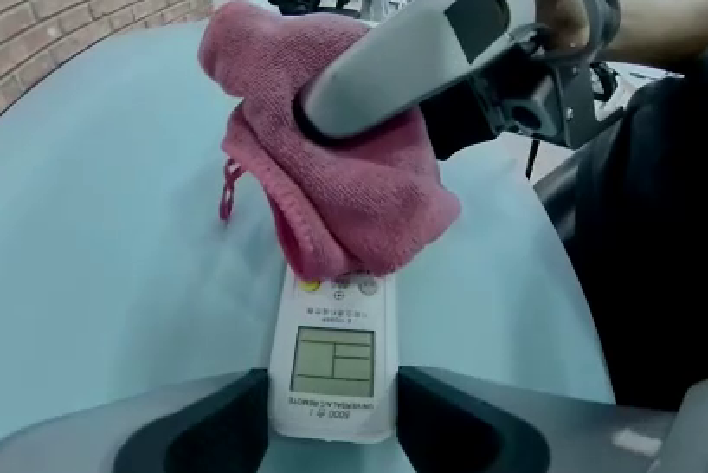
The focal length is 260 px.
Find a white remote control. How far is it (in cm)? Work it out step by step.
Location: (334, 349)
Edge pixels: (272, 353), (397, 358)
Span in the image = √((397 - 272)² + (358 - 353)²) = 125 px
True span ≈ 3.8 cm
Distance from the camera = focal length · true span / span in the image = 260 · 3.8 / 125 = 7.9 cm
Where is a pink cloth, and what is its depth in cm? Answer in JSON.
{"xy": [362, 205], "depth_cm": 10.8}
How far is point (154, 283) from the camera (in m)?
0.123
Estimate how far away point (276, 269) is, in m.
0.132
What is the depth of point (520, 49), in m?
0.107
